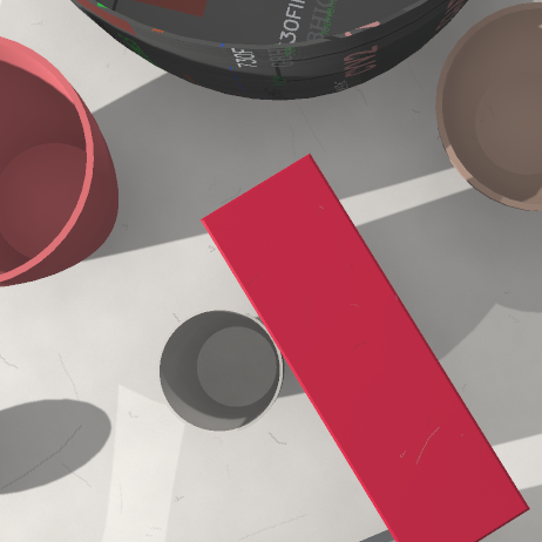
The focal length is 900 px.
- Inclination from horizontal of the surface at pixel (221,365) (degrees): 0
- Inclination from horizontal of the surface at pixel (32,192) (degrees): 0
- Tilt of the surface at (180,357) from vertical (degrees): 6
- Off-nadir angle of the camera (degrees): 6
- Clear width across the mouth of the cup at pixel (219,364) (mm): 50
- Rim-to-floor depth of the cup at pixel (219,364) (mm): 60
